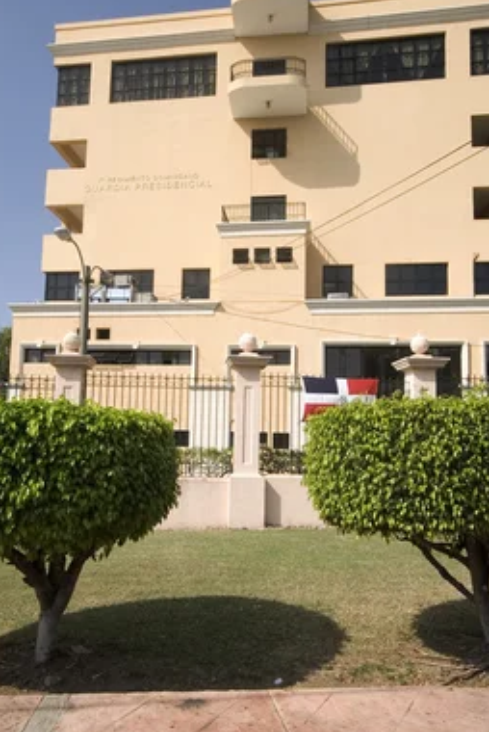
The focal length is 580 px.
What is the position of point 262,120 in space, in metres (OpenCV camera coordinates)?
(0.73, -10.37, 25.01)

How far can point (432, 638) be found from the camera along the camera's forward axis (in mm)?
4743

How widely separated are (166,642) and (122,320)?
18.5 metres

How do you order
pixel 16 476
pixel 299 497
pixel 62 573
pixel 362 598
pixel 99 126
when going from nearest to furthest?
pixel 16 476 < pixel 62 573 < pixel 362 598 < pixel 299 497 < pixel 99 126

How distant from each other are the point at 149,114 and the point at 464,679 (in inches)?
1000

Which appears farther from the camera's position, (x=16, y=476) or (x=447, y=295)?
(x=447, y=295)

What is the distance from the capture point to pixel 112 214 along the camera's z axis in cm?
2487

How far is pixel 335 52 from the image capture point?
25.0 metres

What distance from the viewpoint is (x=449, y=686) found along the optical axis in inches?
149

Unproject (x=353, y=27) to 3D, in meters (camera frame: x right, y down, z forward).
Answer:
(4.40, -13.84, 24.62)

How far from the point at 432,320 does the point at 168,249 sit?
1084cm

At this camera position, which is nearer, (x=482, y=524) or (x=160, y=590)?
(x=482, y=524)

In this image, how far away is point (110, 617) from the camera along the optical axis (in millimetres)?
5093

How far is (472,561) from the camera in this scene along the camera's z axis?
14.5 feet

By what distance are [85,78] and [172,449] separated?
26.3 metres

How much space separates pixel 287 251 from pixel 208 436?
504 inches

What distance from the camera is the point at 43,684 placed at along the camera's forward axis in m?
3.79

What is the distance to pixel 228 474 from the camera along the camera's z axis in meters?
10.3

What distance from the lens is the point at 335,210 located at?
24.1 metres

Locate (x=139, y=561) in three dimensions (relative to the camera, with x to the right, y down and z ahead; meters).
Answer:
(-1.32, 2.46, 7.15)

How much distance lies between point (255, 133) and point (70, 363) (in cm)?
1919

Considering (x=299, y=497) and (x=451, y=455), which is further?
(x=299, y=497)

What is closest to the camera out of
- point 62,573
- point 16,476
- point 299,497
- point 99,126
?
point 16,476
